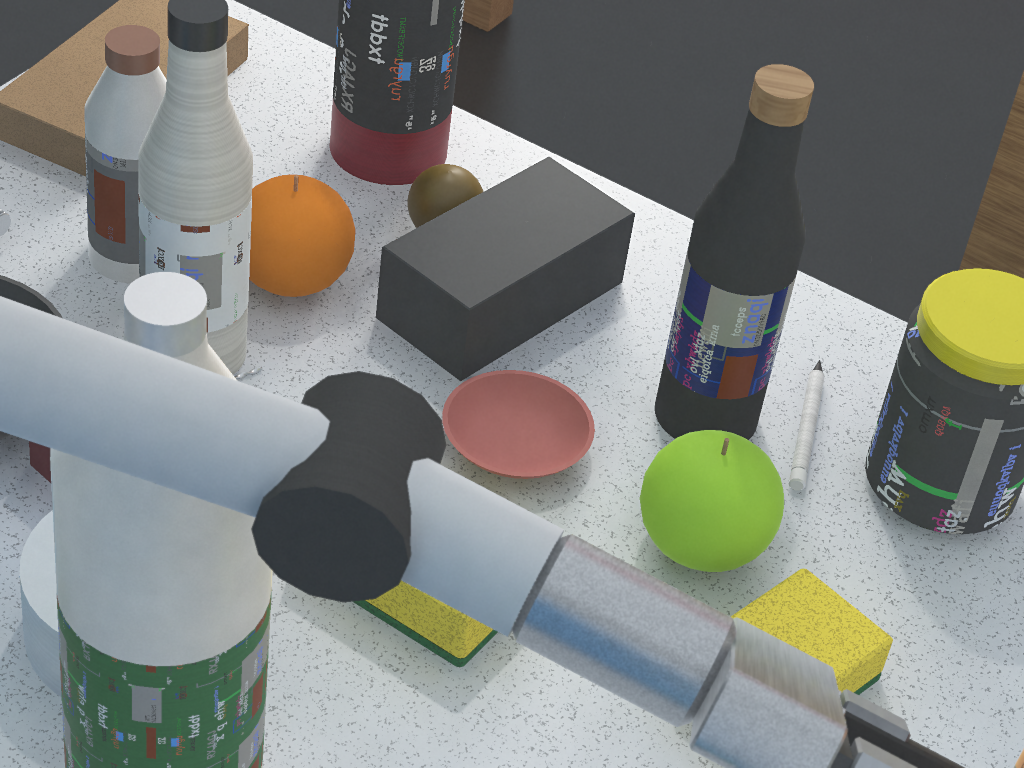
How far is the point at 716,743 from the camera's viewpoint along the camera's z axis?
0.648m

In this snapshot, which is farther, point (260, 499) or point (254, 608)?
point (254, 608)

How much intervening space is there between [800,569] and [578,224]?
266mm

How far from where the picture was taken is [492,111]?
289.4 centimetres

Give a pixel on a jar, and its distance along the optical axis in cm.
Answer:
(955, 407), 112.0 cm

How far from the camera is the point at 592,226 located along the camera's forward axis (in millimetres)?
1262

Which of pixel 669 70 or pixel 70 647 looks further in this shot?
pixel 669 70

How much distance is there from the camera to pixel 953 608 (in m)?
1.145

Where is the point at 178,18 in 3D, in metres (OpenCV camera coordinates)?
(-0.165, -0.180, 1.062)

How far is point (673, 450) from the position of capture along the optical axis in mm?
1120

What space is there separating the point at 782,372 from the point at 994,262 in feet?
4.527

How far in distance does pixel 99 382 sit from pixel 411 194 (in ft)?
2.096

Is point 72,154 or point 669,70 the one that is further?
point 669,70

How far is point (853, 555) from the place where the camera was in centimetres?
116.5

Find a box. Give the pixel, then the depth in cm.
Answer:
(503,266), 122.6 cm

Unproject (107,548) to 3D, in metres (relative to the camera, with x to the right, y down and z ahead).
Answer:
(-0.154, 0.063, 0.819)

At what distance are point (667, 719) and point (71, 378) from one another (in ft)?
0.725

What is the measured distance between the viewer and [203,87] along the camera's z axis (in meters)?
1.087

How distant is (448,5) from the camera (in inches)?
50.58
